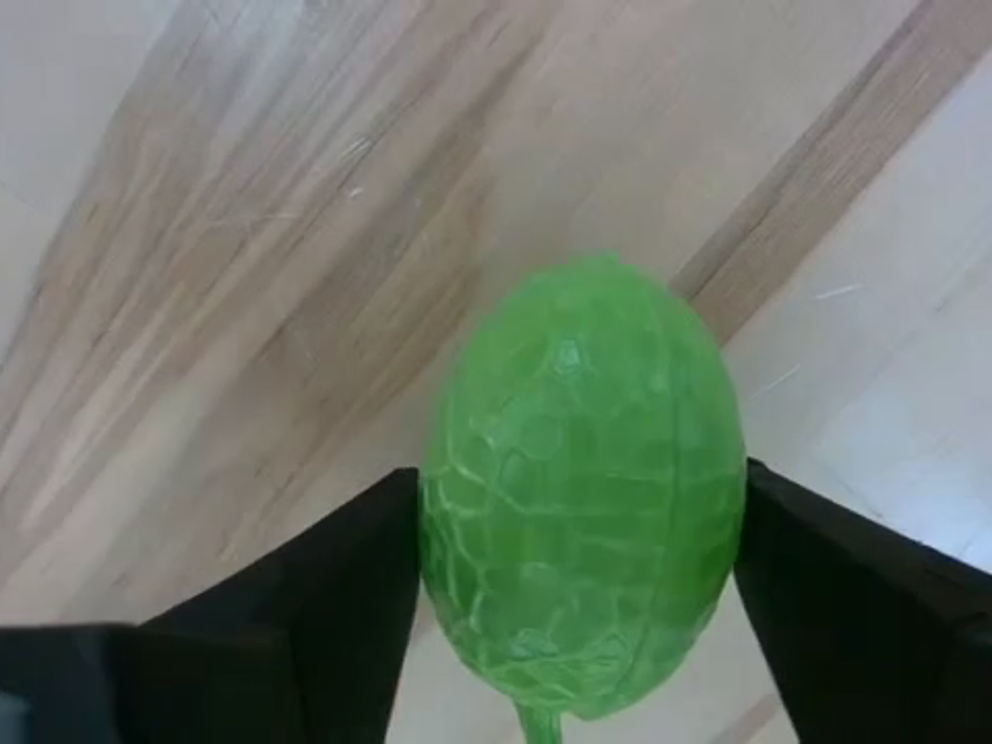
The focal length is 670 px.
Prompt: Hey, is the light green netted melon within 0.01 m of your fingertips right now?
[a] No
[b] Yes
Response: [a]

